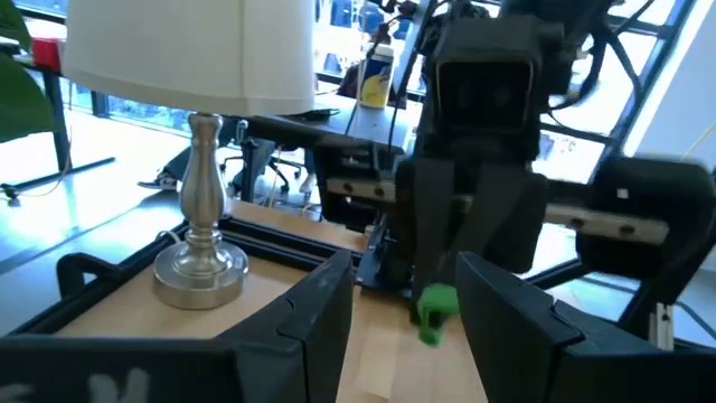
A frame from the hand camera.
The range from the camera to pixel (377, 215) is 9.4 in.
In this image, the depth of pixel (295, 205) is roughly 100.6 in.
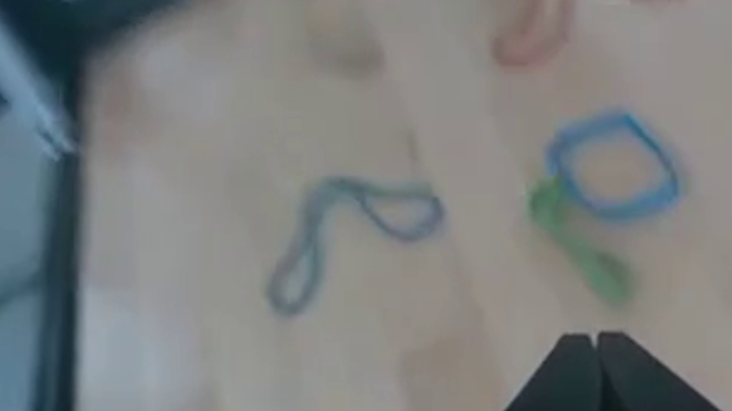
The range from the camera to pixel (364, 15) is 20.6 in.
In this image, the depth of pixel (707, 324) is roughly 11.1 in.
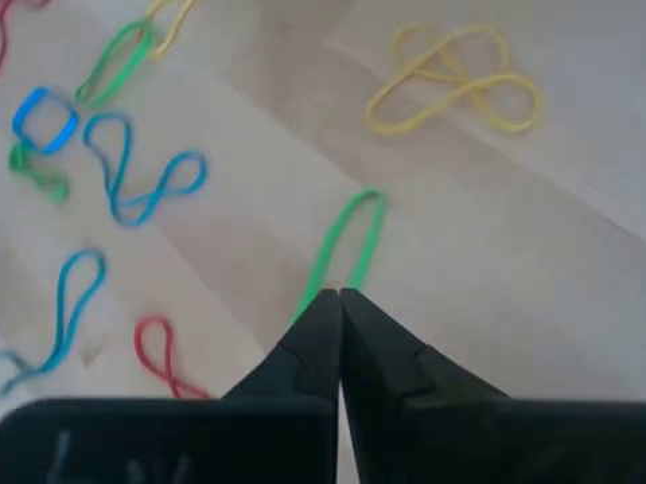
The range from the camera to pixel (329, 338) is 3.0 in.
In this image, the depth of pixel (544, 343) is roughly 6.9 in.
